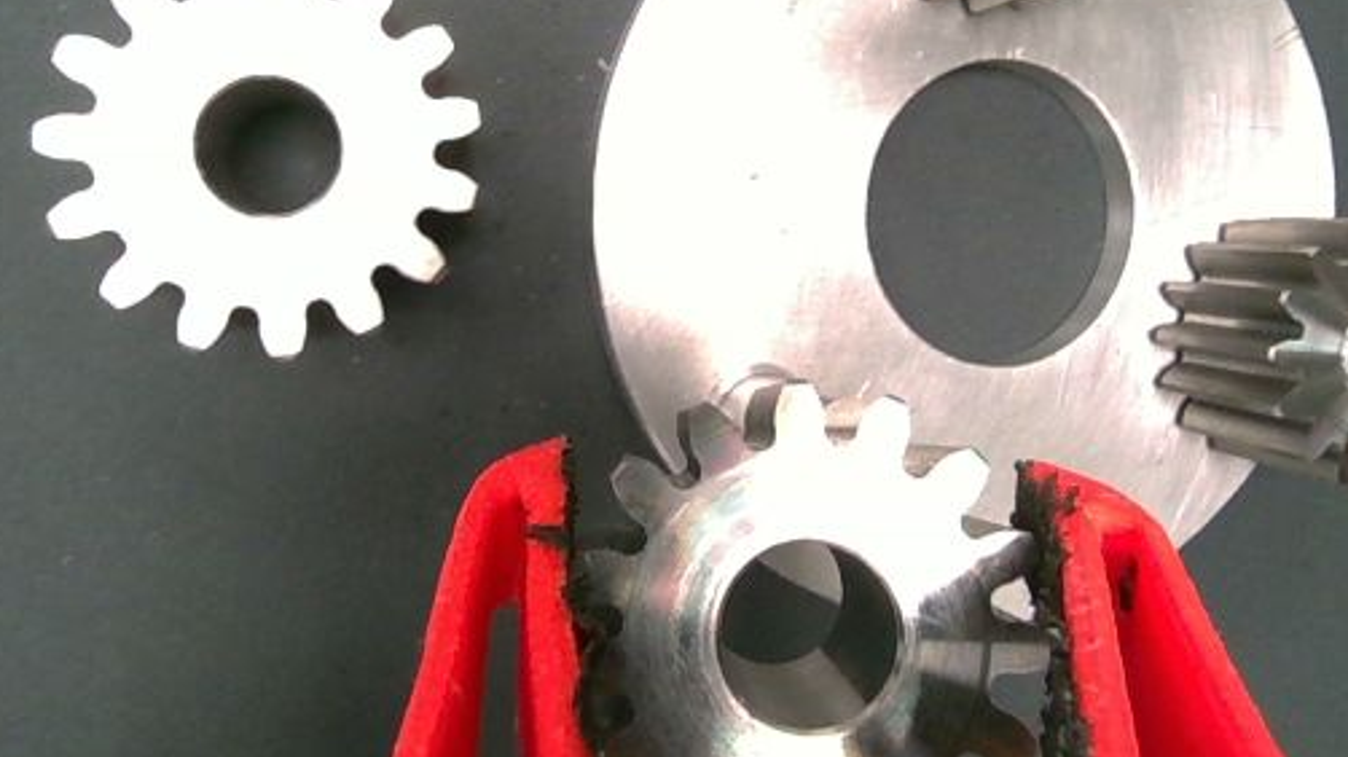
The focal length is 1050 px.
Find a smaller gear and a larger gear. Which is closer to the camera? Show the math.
Smaller gear: at (243, 36), depth ~ 12.4 cm
Larger gear: at (833, 739), depth ~ 8.5 cm
Compare the depths: 8.5 < 12.4
Closer: larger gear
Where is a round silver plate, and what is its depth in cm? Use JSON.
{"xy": [772, 60], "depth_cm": 16.5}
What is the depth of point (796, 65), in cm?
16.6
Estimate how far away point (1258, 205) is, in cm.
18.8
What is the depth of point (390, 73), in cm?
13.0
